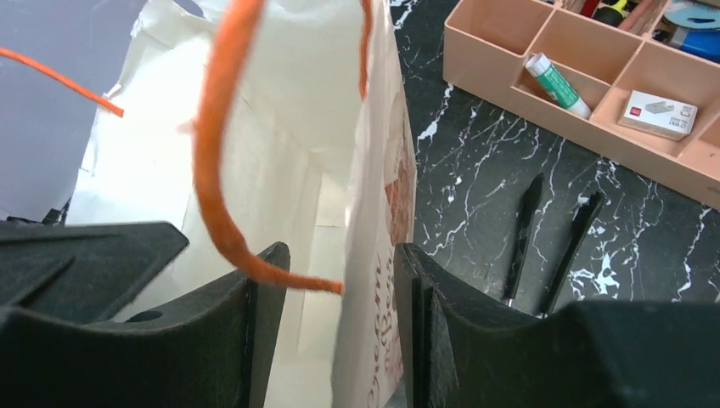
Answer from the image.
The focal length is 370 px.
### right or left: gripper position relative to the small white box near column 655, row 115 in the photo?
Left.

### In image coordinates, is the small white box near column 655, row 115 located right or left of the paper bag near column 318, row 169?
Right.

